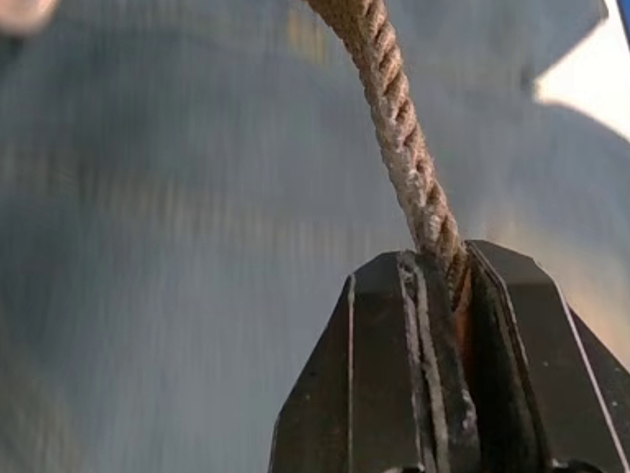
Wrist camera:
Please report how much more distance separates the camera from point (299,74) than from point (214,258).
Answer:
4.6 cm.
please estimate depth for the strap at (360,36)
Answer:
9.7 cm.
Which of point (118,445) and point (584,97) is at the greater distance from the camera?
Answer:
Point (584,97).
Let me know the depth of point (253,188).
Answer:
24.9 cm.
